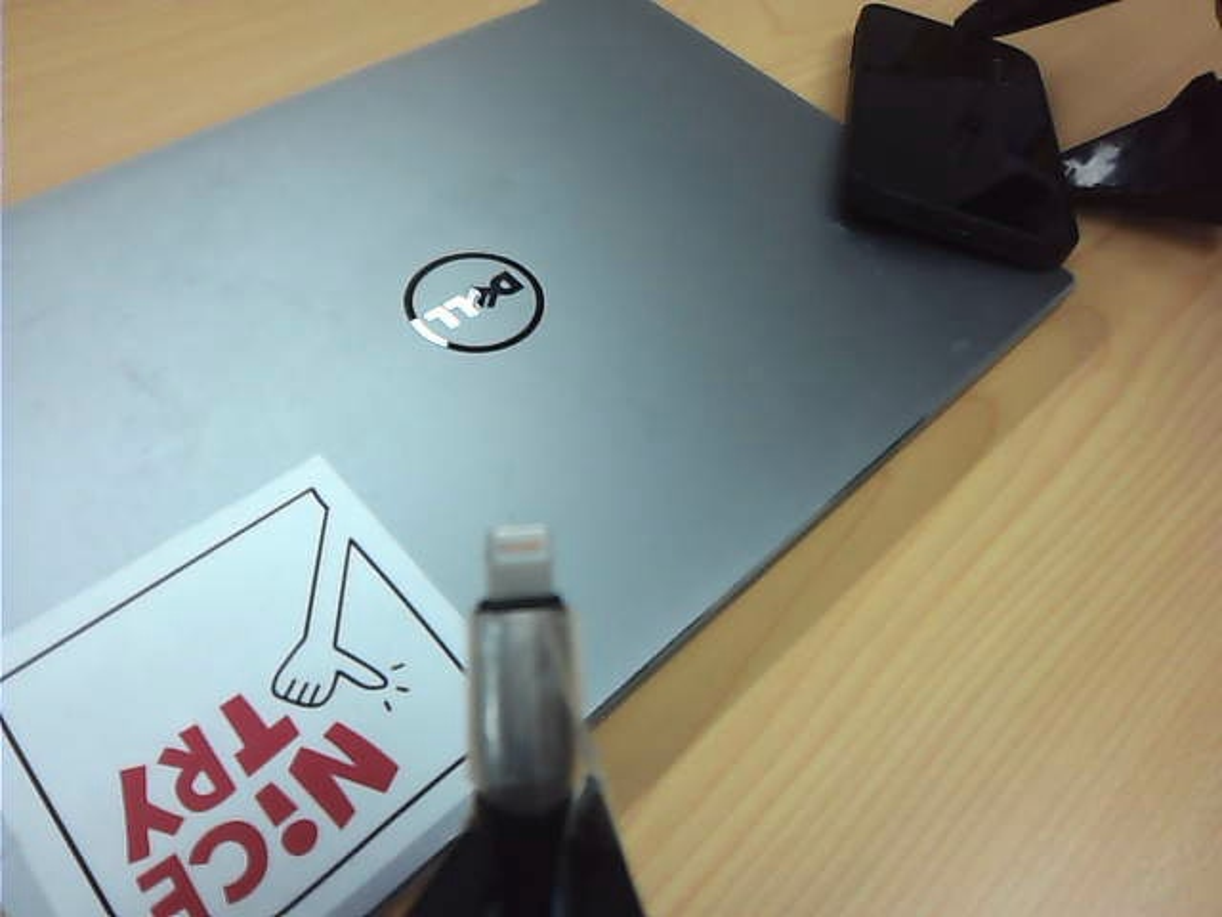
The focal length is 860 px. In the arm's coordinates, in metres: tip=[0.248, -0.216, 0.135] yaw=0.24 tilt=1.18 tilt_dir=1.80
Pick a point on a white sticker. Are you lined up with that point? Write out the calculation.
White sticker: at (235, 721)
Where the gripper would land if it went straight down: (542, 808)
Error right in the picture ≈ -0.070 m
Error up in the picture ≈ 0.040 m
Picture right, in the arm's axes = (cos(yaw), sin(yaw)) = (cos(0.24), sin(0.24)) = (0.971, 0.238)
Picture up, in the arm's axes = (-sin(yaw), cos(yaw)) = (-0.238, 0.971)
Move = error right × picture right + error up × picture up = -0.070 × (0.971, 0.238) + 0.040 × (-0.238, 0.971) = (-0.077, 0.022) m
Target = tip + move = (0.248, -0.216) + (-0.077, 0.022) = (0.171, -0.194) m
Length of the move = √((-0.077)² + 0.022²) = 0.080 m
Lined up (within 0.02 m)? 0.080 ≥ 0.02, so no
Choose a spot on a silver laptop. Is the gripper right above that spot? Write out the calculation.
Silver laptop: at (537, 268)
Where the gripper would land if it went straight down: (542, 808)
Error right in the picture ≈ -0.017 m
Error up in the picture ≈ 0.181 m
Picture right, in the arm's axes = (cos(yaw), sin(yaw)) = (cos(0.24), sin(0.24)) = (0.971, 0.238)
Picture up, in the arm's axes = (-sin(yaw), cos(yaw)) = (-0.238, 0.971)
Move = error right × picture right + error up × picture up = -0.017 × (0.971, 0.238) + 0.181 × (-0.238, 0.971) = (-0.060, 0.172) m
Target = tip + move = (0.248, -0.216) + (-0.060, 0.172) = (0.188, -0.044) m
Length of the move = √((-0.060)² + 0.172²) = 0.182 m
Lined up (within 0.02 m)? 0.182 ≥ 0.02, so no
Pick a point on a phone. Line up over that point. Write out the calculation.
Phone: at (951, 151)
Where the gripper would land if it went straight down: (542, 808)
Error right in the picture ≈ 0.122 m
Error up in the picture ≈ 0.245 m
Picture right, in the arm's axes = (cos(yaw), sin(yaw)) = (cos(0.24), sin(0.24)) = (0.971, 0.238)
Picture up, in the arm's axes = (-sin(yaw), cos(yaw)) = (-0.238, 0.971)
Move = error right × picture right + error up × picture up = 0.122 × (0.971, 0.238) + 0.245 × (-0.238, 0.971) = (0.060, 0.267) m
Target = tip + move = (0.248, -0.216) + (0.060, 0.267) = (0.308, 0.051) m
Length of the move = √(0.060² + 0.267²) = 0.274 m
Lined up already (within 0.02 m)? 0.274 ≥ 0.02, so no
